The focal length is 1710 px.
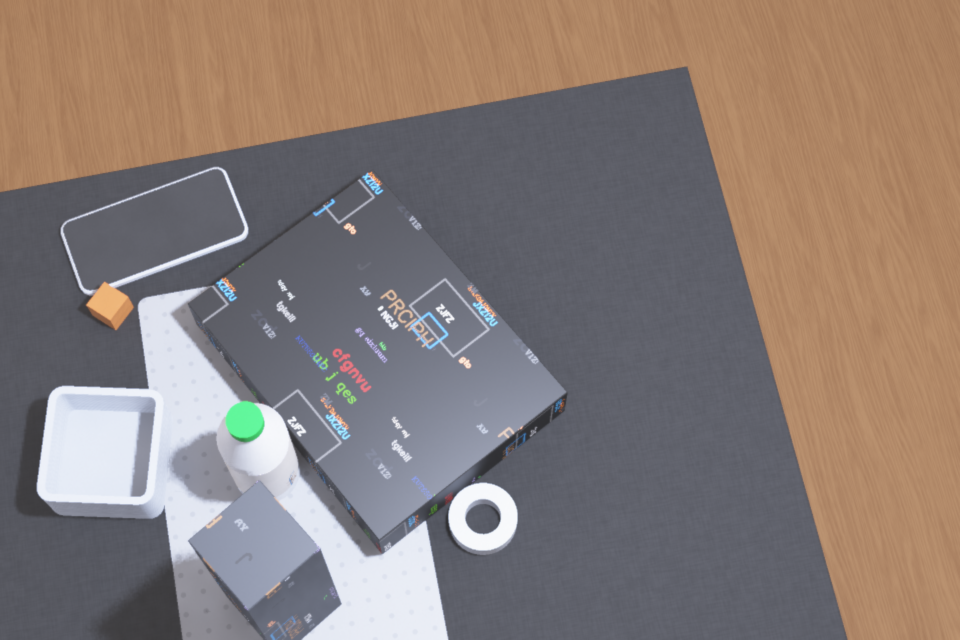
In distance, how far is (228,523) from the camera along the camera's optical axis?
4.141 ft

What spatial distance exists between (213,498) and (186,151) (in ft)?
4.032

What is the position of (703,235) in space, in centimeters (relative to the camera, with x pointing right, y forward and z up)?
(20.7, 158.2, 7.8)

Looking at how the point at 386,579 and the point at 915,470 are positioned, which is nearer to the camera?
the point at 386,579

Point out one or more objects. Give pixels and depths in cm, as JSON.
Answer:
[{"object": "box", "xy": [267, 566], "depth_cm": 125.1}, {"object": "bin", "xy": [105, 452], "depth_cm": 150.3}]

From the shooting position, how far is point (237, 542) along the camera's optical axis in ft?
4.125

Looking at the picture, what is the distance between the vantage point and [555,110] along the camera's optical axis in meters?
1.626

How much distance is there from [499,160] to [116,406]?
1.380 feet

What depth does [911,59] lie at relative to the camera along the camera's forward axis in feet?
8.815

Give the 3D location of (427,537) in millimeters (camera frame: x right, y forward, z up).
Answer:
(-46, 1481, -189)

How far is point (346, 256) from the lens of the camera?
59.52 inches

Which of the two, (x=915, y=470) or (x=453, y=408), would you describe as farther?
(x=915, y=470)

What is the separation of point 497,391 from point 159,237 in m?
0.354

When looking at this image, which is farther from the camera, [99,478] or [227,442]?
[99,478]

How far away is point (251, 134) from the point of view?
2638mm

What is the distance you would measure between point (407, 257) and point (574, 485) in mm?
249

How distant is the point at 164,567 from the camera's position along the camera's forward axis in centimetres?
147.3

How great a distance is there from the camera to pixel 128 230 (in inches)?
61.93
